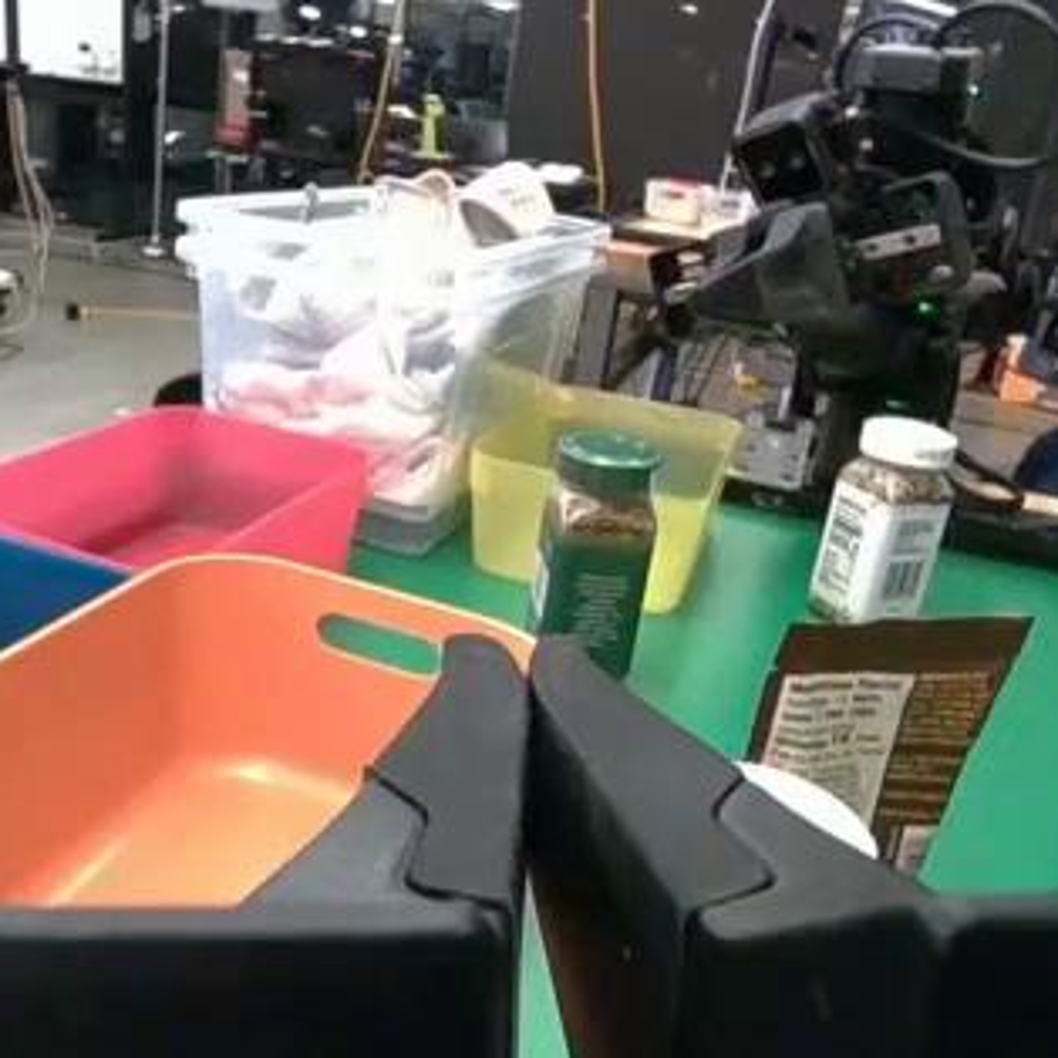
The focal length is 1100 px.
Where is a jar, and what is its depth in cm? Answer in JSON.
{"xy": [591, 547], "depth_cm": 46.6}
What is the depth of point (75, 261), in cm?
415.8
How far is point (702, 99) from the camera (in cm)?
279.1
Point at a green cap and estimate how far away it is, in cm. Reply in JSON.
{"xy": [608, 463], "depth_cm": 46.0}
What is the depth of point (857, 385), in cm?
69.5
